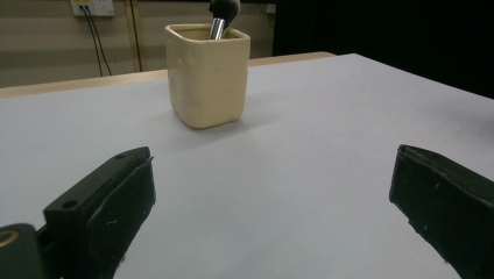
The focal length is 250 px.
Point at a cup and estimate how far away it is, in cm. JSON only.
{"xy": [206, 61], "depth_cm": 26.4}
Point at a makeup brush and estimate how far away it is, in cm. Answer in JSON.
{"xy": [227, 13], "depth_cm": 30.8}
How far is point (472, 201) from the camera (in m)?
0.062
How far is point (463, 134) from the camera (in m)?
0.374
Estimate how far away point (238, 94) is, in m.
0.314
